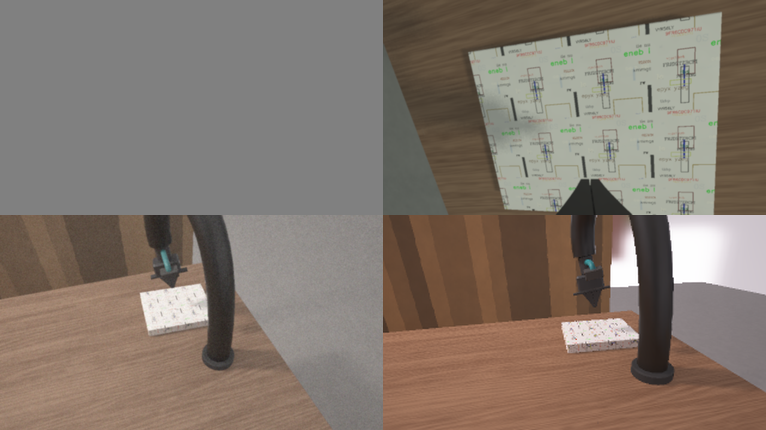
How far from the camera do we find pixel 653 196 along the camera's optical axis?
0.179 metres

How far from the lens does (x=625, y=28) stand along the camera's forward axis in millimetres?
150

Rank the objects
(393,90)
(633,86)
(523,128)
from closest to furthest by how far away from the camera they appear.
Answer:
(633,86) → (523,128) → (393,90)

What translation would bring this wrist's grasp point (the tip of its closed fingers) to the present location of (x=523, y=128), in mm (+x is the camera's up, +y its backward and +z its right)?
(25, -80, -58)

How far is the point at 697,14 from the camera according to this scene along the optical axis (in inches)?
6.31

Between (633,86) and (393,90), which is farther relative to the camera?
(393,90)

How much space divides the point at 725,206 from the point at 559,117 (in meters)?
0.190

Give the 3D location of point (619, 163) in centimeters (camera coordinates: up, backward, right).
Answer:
(-5.2, -17.8, 4.1)

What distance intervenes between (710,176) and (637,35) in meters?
0.134

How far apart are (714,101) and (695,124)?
22 mm

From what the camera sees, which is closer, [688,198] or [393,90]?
[688,198]

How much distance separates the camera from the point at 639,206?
184mm

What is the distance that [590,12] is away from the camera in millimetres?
176

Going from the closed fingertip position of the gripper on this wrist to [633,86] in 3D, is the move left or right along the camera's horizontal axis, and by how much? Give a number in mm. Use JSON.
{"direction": "right", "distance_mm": 40}

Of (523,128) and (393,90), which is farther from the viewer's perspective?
(393,90)

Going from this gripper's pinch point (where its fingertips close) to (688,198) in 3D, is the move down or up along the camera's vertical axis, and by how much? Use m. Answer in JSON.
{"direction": "down", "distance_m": 0.036}

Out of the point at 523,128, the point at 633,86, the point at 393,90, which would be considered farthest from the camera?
the point at 393,90

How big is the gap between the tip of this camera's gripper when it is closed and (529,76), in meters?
0.111

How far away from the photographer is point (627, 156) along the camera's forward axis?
174 millimetres

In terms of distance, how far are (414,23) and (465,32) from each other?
0.210 ft

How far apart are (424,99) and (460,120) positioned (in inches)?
2.10

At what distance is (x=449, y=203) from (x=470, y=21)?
0.245 m

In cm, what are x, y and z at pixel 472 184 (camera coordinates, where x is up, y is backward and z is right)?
(-10.2, -25.3, -13.5)

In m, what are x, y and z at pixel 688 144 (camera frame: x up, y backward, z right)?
(-0.031, -0.161, 0.095)

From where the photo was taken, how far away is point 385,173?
141.7 cm

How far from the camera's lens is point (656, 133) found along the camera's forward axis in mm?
165

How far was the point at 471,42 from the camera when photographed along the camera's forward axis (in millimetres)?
206
